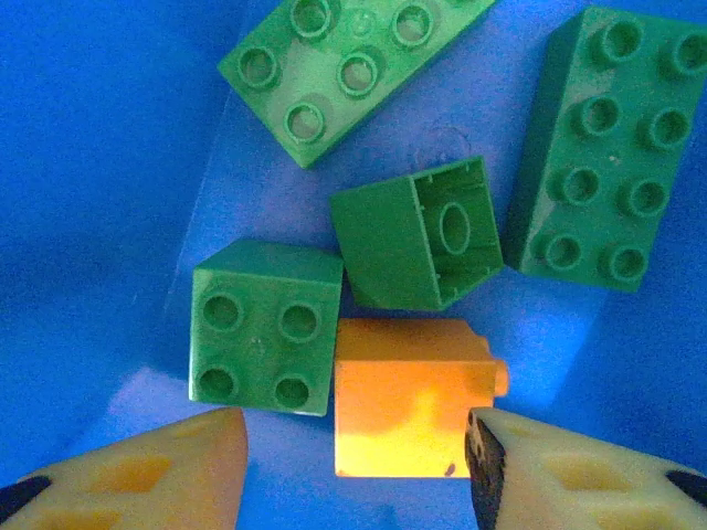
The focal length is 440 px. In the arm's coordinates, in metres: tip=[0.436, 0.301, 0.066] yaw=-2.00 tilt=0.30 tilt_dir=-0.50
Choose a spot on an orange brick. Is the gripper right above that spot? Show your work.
Orange brick: pixel (409, 375)
Spot straight below the gripper: (354, 410)
Gap right in the picture ≈ 0.013 m
Gap up in the picture ≈ 0.008 m
Picture right, in the arm's axes = (cos(yaw), sin(yaw)) = (cos(-2.00), sin(-2.00)) = (-0.416, -0.909)
Picture up, in the arm's axes = (-sin(yaw), cos(yaw)) = (0.909, -0.416)
Move = gap right × picture right + gap up × picture up = 0.013 × (-0.416, -0.909) + 0.008 × (0.909, -0.416) = (0.002, -0.015) m
Goal = tip + move = (0.436, 0.301) + (0.002, -0.015) = (0.438, 0.286) m
Length of the move = √(0.002² + (-0.015)²) = 0.015 m
Lined up (within 0.02 m)? 0.015 < 0.02, so yes
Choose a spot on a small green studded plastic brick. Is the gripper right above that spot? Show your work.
Small green studded plastic brick: pixel (622, 80)
Spot straight below the gripper: (354, 410)
Gap right in the picture ≈ 0.064 m
Gap up in the picture ≈ 0.076 m
Picture right, in the arm's axes = (cos(yaw), sin(yaw)) = (cos(-2.00), sin(-2.00)) = (-0.416, -0.909)
Picture up, in the arm's axes = (-sin(yaw), cos(yaw)) = (0.909, -0.416)
Move = gap right × picture right + gap up × picture up = 0.064 × (-0.416, -0.909) + 0.076 × (0.909, -0.416) = (0.042, -0.090) m
Goal = tip + move = (0.436, 0.301) + (0.042, -0.090) = (0.478, 0.211) m
Length of the move = √(0.042² + (-0.090)²) = 0.099 m
Lined up (within 0.02 m)? 0.099 ≥ 0.02, so no
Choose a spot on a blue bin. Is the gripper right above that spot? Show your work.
Blue bin: pixel (138, 166)
Spot straight below the gripper: (354, 410)
Gap right in the picture ≈ -0.049 m
Gap up in the picture ≈ 0.058 m
Picture right, in the arm's axes = (cos(yaw), sin(yaw)) = (cos(-2.00), sin(-2.00)) = (-0.416, -0.909)
Picture up, in the arm's axes = (-sin(yaw), cos(yaw)) = (0.909, -0.416)
Move = gap right × picture right + gap up × picture up = -0.049 × (-0.416, -0.909) + 0.058 × (0.909, -0.416) = (0.073, 0.020) m
Goal = tip + move = (0.436, 0.301) + (0.073, 0.020) = (0.509, 0.321) m
Length of the move = √(0.073² + 0.020²) = 0.076 m
Lined up (within 0.02 m)? 0.076 ≥ 0.02, so no
